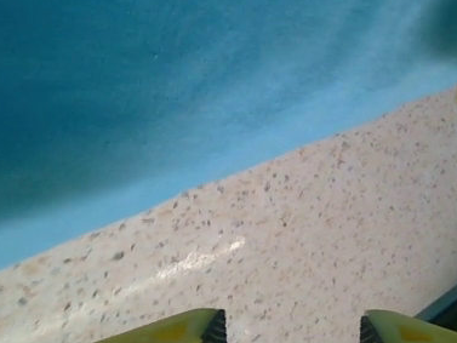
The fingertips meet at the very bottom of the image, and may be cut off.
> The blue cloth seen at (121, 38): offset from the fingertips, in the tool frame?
0.044 m to the left, 0.046 m up, 0.053 m forward
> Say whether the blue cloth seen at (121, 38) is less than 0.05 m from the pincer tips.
No
